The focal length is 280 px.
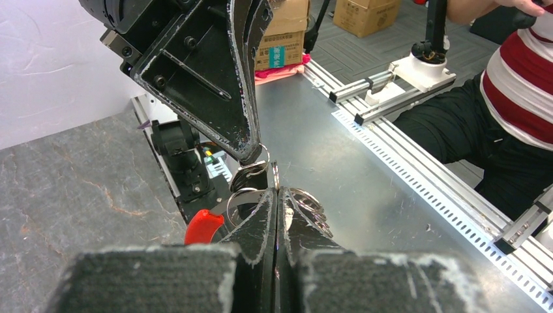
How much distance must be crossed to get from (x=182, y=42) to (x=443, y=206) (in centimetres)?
63.9

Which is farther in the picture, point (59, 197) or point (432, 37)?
point (432, 37)

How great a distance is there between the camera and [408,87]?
0.89m

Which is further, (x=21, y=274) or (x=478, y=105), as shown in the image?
(x=478, y=105)

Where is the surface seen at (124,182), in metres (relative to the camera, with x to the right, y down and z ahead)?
(-0.343, 0.056, 0.613)

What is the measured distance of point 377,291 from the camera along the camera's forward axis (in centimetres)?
3.0

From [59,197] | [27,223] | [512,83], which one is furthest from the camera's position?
[512,83]

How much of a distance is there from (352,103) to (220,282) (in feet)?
2.79

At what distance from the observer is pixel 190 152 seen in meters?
0.60

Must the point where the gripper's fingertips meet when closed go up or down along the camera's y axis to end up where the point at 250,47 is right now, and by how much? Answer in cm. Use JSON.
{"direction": "up", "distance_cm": 9.0}

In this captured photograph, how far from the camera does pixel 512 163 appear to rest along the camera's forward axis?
80.2cm

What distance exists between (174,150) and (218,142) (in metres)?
0.42

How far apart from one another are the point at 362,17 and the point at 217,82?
299.5 cm

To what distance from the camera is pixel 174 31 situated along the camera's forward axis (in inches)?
6.27

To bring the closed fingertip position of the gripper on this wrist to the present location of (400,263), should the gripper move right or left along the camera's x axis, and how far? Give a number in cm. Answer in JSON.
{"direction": "right", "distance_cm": 1.6}

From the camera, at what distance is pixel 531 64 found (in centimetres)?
69.6

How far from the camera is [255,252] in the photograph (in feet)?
0.23

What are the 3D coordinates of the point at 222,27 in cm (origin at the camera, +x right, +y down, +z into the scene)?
(-3.5, -7.8, 16.9)

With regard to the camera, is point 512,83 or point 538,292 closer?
point 538,292

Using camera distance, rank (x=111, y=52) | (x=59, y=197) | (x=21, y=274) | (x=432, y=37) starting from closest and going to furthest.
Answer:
(x=21, y=274) → (x=59, y=197) → (x=111, y=52) → (x=432, y=37)

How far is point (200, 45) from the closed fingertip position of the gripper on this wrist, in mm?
100

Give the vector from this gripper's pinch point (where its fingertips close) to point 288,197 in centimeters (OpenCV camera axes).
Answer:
(0.5, -0.1, -2.7)

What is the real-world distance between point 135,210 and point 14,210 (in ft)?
0.78

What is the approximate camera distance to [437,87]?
863mm

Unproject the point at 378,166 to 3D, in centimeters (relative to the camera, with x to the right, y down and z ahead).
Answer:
(23.5, 2.2, 67.9)

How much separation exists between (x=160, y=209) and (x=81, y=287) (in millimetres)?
597

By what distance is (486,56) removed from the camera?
272.8cm
